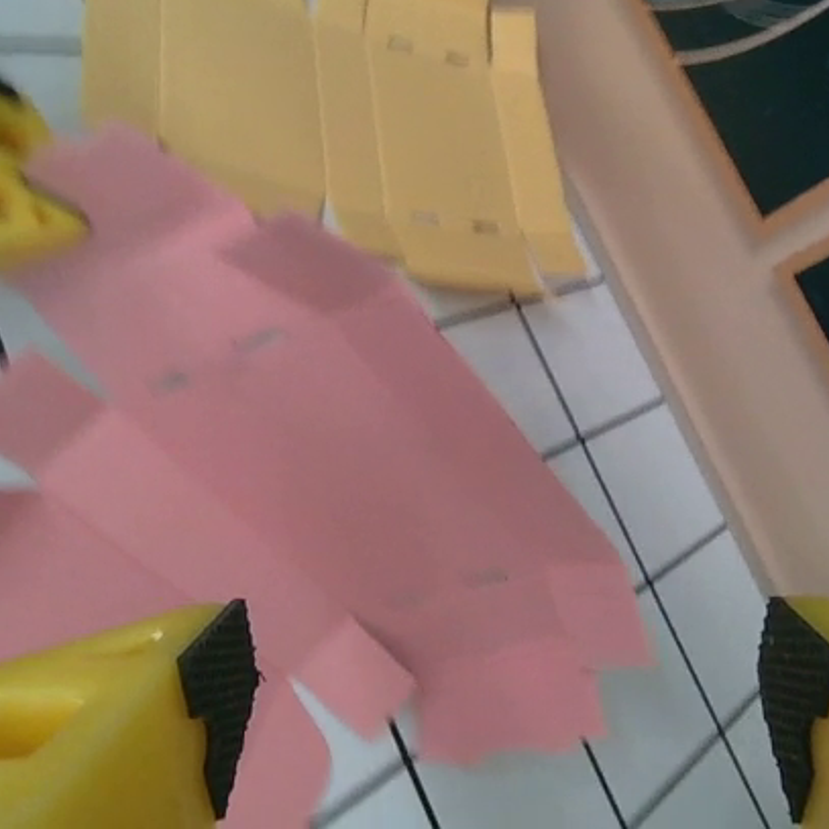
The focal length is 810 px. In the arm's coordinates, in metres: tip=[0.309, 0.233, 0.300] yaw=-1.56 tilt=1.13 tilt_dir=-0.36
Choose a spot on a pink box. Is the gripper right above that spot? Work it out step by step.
Pink box: pixel (288, 443)
Where the gripper would land: (34, 770)
Gap right in the image ≈ 0.043 m
Gap up in the image ≈ 0.107 m
Image right, in the arm's axes = (cos(yaw), sin(yaw)) = (cos(-1.56), sin(-1.56)) = (0.011, -1.000)
Image up, in the arm's axes = (-sin(yaw), cos(yaw)) = (1.000, 0.011)
Move = gap right × image right + gap up × image up = 0.043 × (0.011, -1.000) + 0.107 × (1.000, 0.011) = (0.107, -0.042) m
New position = tip + move = (0.309, 0.233) + (0.107, -0.042) = (0.416, 0.191) m
Distance to move = √(0.107² + (-0.042)²) = 0.115 m
Lined up (within 0.02 m)? 0.115 ≥ 0.02, so no
